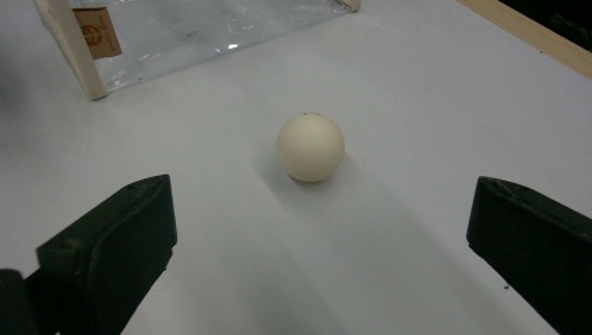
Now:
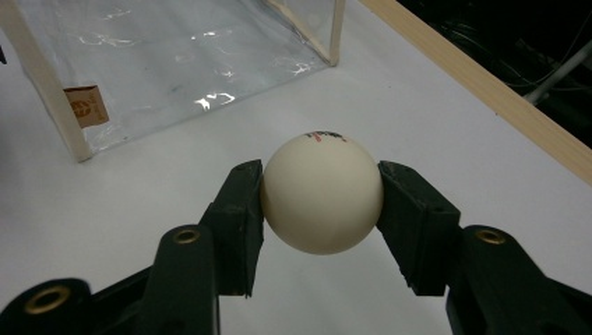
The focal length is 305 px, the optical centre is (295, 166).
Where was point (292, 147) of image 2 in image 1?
moved
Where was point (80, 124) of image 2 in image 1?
[92, 55]
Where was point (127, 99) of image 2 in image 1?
[142, 45]
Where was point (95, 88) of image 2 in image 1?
[104, 10]
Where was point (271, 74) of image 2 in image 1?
[289, 20]
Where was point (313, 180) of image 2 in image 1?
moved
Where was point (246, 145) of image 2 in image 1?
[264, 84]
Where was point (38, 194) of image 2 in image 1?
[53, 129]
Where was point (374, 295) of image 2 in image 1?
[409, 227]
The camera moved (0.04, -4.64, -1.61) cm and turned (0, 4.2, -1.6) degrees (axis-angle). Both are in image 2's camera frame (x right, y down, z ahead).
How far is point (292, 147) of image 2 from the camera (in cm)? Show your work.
In image 1: it moved, so can't triangulate
Depth ≈ 8.2 cm
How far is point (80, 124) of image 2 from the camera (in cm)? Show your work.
In image 1: (92, 55)
Lens distortion: small
Corrected for the turn = (92, 55) rotated by (0, -4.2, 1.6) degrees = (61, 43)
Shift in y = 43 − 124 = -81 px
Pixels from centre = 43 − 166 = -123 px
Depth = (focal length × move down − pixels from centre × move ahead) / shift = (305 × (-4.64) − (-123) × (-1.61)) / (-81) = (-1415.2 − 198.03) / (-81) = -1613.23 / (-81) = 19.9 cm
